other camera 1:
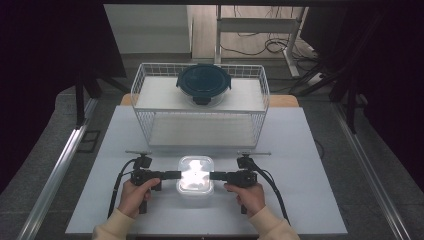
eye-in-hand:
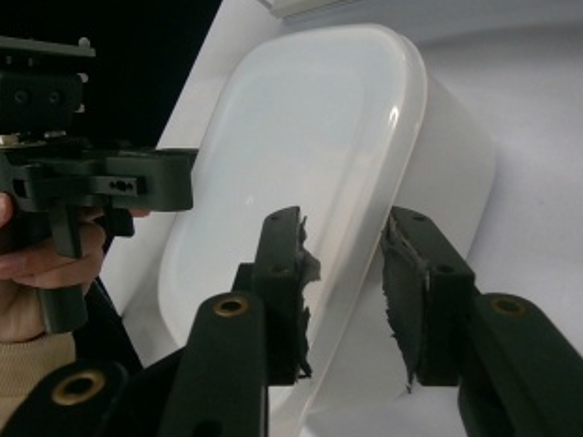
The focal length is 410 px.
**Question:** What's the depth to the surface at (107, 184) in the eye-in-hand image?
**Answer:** 18.6 centimetres

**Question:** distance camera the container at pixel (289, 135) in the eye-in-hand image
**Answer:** 14.8 centimetres

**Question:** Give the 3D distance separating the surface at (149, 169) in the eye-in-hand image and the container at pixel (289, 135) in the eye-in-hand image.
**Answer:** 7.0 centimetres

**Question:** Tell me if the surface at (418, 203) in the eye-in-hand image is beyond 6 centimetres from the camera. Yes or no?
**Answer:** yes

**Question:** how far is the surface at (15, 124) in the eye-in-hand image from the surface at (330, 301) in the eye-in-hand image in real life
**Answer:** 21.2 centimetres

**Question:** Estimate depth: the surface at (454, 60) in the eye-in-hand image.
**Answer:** 18.3 centimetres

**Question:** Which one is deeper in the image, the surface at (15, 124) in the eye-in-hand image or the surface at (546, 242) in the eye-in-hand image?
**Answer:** the surface at (15, 124) in the eye-in-hand image

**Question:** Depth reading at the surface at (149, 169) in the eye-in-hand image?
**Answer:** 18.0 centimetres

